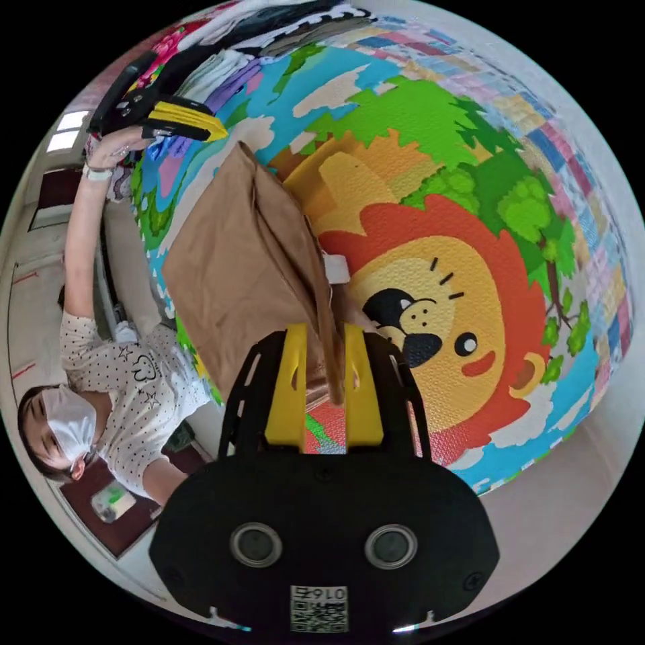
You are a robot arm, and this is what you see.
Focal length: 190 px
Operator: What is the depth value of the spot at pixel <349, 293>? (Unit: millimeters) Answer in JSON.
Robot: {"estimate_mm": 293}
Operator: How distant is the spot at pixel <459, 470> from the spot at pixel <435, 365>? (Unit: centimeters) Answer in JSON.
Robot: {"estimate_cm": 31.2}
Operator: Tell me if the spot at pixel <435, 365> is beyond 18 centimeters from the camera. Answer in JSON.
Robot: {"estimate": true}
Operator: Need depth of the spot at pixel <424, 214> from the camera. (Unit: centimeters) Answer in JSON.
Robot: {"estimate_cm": 22.8}
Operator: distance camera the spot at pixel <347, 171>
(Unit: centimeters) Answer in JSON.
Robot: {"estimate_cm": 24.2}
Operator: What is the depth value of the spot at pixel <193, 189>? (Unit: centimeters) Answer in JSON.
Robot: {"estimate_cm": 33.4}
